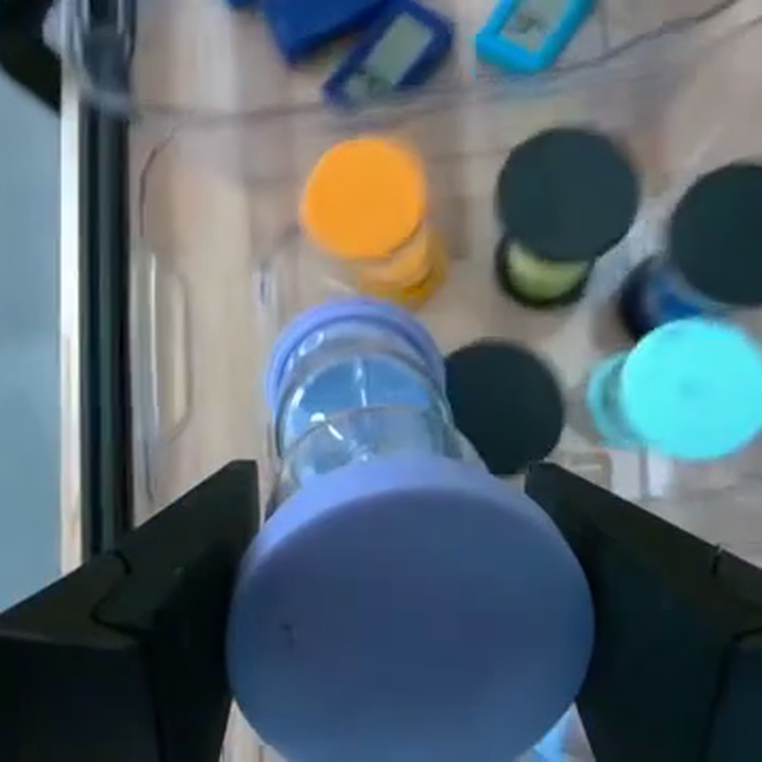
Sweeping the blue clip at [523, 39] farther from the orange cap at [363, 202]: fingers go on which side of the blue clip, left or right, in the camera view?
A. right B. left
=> B
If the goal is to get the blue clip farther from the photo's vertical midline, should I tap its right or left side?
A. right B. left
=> B
